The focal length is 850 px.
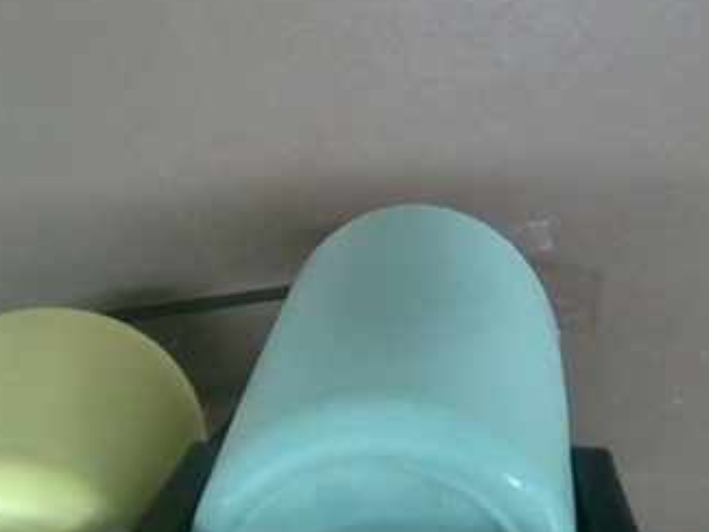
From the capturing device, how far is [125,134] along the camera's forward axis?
283 millimetres

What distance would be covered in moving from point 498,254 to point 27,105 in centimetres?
17.7

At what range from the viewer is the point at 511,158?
27.2cm

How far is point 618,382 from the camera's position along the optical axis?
11.18 inches

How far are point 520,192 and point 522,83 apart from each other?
3.6cm

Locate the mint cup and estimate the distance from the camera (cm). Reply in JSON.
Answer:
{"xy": [389, 456], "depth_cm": 11.8}

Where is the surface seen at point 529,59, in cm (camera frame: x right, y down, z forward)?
(5.6, -6.7, 26.4)

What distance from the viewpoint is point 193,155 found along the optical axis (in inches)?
11.10

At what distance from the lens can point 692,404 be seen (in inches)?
11.14

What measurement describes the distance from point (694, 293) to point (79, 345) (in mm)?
191

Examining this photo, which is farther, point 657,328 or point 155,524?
point 657,328

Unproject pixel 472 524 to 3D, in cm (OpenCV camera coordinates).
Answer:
(1.6, 3.5, 11.8)

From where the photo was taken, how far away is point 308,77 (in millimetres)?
273

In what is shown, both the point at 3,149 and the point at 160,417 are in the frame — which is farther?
the point at 3,149

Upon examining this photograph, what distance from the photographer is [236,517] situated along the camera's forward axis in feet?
0.41

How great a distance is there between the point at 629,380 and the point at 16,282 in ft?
0.68

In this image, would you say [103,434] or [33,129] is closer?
[103,434]

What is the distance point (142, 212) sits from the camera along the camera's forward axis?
0.29m
